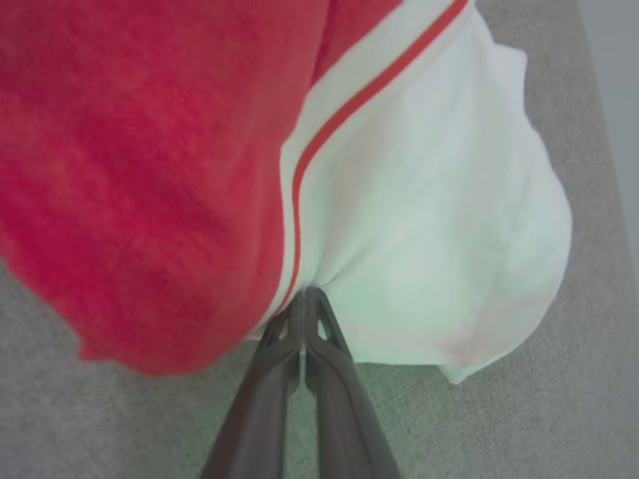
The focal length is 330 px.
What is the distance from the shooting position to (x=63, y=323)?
83 mm

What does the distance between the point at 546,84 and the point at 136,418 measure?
8.99 inches

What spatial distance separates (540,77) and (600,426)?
0.719 feet

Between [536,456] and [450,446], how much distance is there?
0.073 metres

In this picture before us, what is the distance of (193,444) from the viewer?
0.323 ft

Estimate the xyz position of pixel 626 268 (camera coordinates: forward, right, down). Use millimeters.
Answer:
(227, 204, 19)

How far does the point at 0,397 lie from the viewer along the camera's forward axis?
7.8cm

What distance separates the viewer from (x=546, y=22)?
6.90 inches

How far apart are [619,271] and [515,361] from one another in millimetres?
122

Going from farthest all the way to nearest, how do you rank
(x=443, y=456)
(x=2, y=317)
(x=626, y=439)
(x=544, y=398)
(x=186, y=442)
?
(x=626, y=439) > (x=544, y=398) > (x=443, y=456) > (x=186, y=442) > (x=2, y=317)

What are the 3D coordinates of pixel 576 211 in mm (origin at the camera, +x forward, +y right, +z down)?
(190, 142, -15)

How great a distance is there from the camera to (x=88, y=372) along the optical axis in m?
0.086

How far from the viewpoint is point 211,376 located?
0.099 meters

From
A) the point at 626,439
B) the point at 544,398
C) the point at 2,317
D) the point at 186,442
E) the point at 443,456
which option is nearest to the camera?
the point at 2,317

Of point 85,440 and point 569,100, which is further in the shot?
point 569,100

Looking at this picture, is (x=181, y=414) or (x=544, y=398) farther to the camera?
(x=544, y=398)

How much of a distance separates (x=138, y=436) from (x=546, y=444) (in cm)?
20.5

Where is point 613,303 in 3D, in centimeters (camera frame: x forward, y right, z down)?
(21.8, 18.7, 4.1)

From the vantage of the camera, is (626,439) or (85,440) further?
(626,439)

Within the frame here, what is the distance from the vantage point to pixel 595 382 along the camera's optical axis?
20.8 cm

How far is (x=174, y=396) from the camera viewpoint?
95mm

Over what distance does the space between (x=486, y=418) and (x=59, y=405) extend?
16.8 cm

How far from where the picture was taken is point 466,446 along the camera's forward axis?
15.0cm
